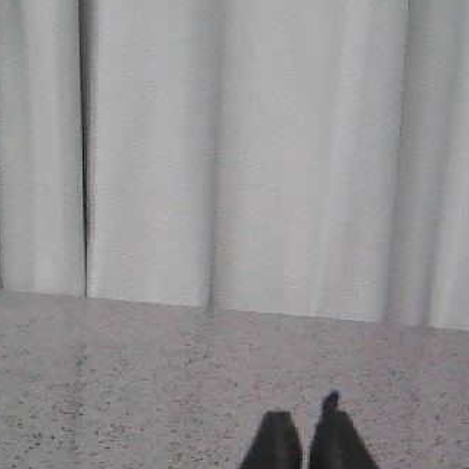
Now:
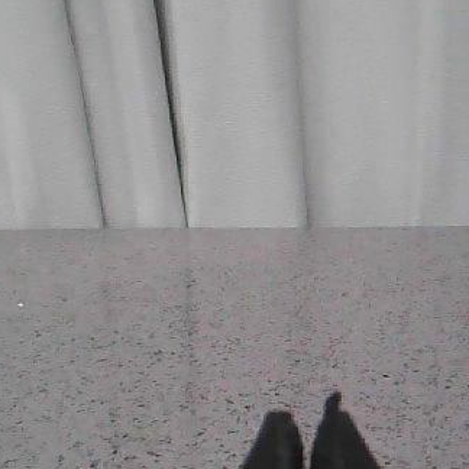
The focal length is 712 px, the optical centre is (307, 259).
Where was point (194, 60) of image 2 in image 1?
[114, 136]
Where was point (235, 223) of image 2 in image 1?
[136, 297]
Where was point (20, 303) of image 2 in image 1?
out of view
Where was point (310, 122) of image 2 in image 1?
[222, 206]
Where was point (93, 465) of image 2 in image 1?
out of view
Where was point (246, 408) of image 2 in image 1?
out of view
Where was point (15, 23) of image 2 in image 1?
out of view
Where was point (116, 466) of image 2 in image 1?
out of view
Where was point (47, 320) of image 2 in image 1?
out of view
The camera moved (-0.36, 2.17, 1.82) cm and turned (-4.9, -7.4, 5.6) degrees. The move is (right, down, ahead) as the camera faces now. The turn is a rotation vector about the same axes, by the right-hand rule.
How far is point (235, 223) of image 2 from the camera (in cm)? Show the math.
Match in image 1: (136, 297)
Lens distortion: small
Without the rotation = (136, 297) rotated by (4.9, 7.4, -5.6) degrees = (232, 248)
Shift in y = 248 − 223 = 25 px
Pixels from centre = 248 − 259 = -11 px
Depth = (focal length × move down − pixels from centre × move ahead) / shift = (712 × 2.17 − (-11) × 1.82) / 25 = (1545.04 − (-20.02)) / 25 = 1565.06 / 25 = 62.6 cm
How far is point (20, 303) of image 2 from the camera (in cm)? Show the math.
Match in image 1: out of view, so can't triangulate
Estimated depth ≈ 47.9 cm
